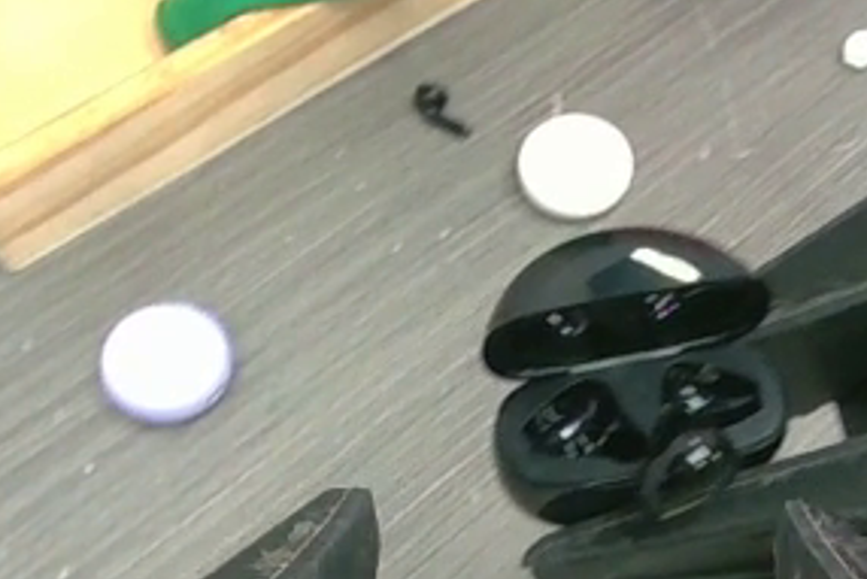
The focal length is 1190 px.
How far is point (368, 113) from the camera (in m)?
0.539
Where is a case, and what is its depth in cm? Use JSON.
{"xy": [607, 425], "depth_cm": 19.1}
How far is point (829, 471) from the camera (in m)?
0.187
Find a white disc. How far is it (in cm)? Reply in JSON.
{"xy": [574, 159], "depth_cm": 51.8}
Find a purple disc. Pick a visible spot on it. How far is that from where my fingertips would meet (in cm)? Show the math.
Where the fingertips would meet: pixel (570, 519), depth ≈ 14.9 cm
Purple disc: pixel (171, 356), depth ≈ 45.2 cm
Forward = object depth - fingertip depth = 45.2 - 14.9 = 30.3 cm
Right of the fingertips ≈ -15.7 cm
Down from the fingertips ≈ -2.8 cm
Distance = sqrt(forward^2 + right^2 + down^2) = sqrt(30.3^2 + (-15.7)^2 + (-2.8)^2) = 34.2 cm
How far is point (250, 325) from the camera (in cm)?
48.3
